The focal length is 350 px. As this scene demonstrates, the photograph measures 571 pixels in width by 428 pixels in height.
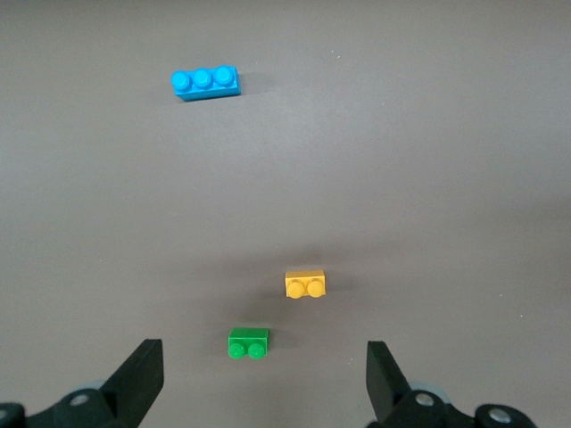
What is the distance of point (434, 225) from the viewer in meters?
0.569

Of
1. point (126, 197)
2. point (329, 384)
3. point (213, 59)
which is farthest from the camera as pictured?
point (329, 384)

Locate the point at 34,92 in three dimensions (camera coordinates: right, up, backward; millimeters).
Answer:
(-403, 199, -543)

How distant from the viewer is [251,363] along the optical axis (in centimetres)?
60.9

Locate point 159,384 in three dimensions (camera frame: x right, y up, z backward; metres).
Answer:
(-0.064, -0.083, -0.170)

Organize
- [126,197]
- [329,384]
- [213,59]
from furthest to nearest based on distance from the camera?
[329,384] > [126,197] > [213,59]

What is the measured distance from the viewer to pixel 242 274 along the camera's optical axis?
0.585 m

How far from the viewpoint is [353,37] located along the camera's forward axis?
52.6 centimetres

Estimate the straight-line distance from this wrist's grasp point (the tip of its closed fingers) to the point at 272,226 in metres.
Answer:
0.411

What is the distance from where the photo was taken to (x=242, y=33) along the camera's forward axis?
0.526m

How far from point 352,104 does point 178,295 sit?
427 millimetres

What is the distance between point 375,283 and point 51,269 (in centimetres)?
55.3

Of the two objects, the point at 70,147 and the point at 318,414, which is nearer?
the point at 70,147

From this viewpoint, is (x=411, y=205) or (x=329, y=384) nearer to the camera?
(x=411, y=205)

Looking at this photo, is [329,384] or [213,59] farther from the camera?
[329,384]

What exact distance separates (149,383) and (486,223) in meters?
0.581

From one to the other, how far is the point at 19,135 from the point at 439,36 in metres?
0.683

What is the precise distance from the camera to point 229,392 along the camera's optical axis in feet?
2.029

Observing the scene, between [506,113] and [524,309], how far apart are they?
332 mm

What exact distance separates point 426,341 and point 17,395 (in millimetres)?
737

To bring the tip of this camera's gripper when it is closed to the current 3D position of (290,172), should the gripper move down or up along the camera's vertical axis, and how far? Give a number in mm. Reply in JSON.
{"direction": "up", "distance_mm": 135}

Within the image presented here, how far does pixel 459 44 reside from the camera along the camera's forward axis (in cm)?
52.7

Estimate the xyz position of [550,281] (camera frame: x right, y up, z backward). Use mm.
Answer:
(446, -108, -581)

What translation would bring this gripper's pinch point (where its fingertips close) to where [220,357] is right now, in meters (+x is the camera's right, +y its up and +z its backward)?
(-0.109, -0.183, -0.443)

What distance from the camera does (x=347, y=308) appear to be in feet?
1.943

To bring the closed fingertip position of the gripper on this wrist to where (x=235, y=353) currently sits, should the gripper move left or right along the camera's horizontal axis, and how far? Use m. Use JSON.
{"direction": "left", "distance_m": 0.072}

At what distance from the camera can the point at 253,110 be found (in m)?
0.544
